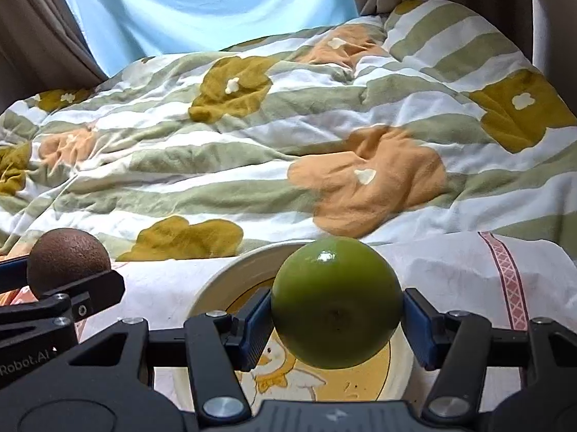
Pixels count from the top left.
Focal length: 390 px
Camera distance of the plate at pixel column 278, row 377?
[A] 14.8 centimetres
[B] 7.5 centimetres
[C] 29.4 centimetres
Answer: C
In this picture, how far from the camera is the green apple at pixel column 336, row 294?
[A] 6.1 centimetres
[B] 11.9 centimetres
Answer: B
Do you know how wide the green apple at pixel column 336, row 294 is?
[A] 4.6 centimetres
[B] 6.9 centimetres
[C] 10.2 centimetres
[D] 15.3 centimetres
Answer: A
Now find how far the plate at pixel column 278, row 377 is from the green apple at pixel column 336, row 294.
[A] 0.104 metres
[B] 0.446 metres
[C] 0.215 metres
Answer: C
